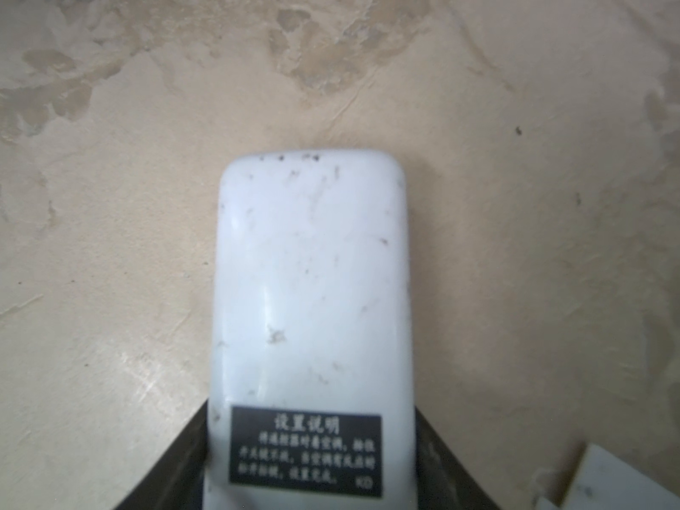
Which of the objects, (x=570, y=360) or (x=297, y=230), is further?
(x=570, y=360)

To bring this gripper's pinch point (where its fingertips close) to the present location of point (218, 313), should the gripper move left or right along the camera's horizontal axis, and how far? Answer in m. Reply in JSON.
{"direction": "left", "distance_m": 0.021}

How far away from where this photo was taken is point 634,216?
4.60 inches

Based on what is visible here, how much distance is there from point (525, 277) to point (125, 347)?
151mm

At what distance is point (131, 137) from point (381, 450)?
144 millimetres

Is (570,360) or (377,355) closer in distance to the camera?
(377,355)

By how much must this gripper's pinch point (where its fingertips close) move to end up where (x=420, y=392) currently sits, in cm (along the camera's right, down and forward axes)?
(3.9, -0.5, 0.9)

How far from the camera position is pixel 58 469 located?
0.095 metres

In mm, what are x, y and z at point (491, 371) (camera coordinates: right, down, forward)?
(51, 37, 106)

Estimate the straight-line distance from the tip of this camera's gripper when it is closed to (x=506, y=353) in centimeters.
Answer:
7.2

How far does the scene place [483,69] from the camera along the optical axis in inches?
4.94

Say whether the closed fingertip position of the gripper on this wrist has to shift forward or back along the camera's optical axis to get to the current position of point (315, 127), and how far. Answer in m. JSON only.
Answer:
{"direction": "forward", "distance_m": 0.025}

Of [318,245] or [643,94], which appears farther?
[643,94]

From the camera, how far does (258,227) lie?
0.251 ft

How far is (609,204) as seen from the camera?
0.117 meters

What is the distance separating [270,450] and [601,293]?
120 millimetres

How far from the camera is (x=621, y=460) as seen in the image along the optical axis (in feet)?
0.327

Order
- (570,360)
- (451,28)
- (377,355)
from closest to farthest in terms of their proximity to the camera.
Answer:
(377,355) → (570,360) → (451,28)

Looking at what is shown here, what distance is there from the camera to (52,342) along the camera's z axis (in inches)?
4.00

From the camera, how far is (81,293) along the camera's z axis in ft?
0.344

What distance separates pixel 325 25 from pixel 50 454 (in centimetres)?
19.6

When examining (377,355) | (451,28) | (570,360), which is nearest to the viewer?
(377,355)

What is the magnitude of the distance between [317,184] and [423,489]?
0.246ft

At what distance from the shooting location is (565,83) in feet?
0.411

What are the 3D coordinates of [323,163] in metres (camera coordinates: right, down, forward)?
(-0.005, -0.024, 0.079)

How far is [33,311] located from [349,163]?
0.447 feet

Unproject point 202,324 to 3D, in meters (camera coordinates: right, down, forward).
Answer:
(-0.053, 0.025, 0.105)
